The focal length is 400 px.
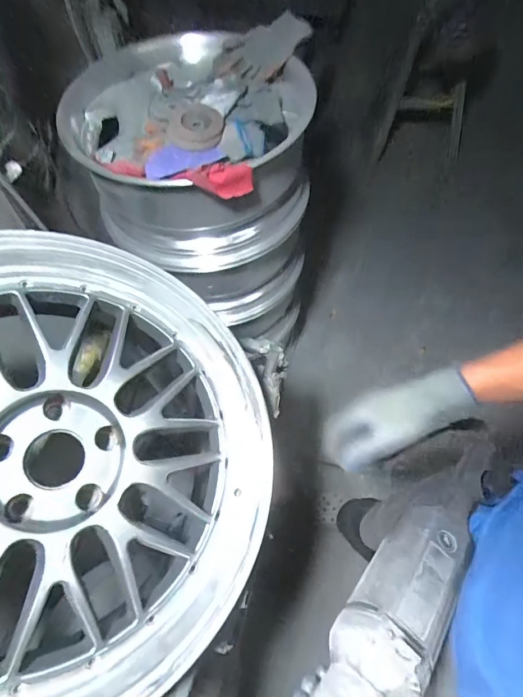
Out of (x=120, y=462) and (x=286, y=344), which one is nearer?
(x=120, y=462)

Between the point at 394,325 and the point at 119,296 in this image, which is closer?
the point at 119,296

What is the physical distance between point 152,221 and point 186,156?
139mm

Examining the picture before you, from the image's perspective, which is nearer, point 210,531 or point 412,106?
point 210,531

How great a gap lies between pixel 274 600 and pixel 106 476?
0.930 metres

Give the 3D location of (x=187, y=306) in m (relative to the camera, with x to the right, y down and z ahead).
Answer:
(-0.102, -0.058, 0.547)

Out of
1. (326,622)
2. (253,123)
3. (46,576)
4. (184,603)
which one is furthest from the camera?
(326,622)

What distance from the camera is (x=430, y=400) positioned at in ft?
1.516

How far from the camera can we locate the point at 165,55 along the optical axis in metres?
0.850

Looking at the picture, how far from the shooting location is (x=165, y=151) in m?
0.680

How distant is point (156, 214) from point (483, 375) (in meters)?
0.608

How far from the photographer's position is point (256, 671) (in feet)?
3.558

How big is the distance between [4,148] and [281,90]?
1.800 feet

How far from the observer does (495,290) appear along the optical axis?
59.16 inches

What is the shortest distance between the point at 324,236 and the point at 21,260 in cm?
106.5

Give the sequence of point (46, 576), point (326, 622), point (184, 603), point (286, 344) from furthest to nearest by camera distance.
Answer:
point (286, 344), point (326, 622), point (184, 603), point (46, 576)

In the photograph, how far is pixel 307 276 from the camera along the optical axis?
1.408 meters

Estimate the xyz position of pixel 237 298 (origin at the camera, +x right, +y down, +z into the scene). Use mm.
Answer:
(-60, -123, 981)

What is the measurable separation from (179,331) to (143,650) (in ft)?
1.224

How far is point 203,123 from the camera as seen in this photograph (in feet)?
2.380

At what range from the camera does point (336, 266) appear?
4.701 feet

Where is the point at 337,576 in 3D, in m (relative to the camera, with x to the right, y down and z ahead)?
(0.230, 0.689, 1.208)

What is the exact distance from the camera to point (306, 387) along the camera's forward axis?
151.7cm
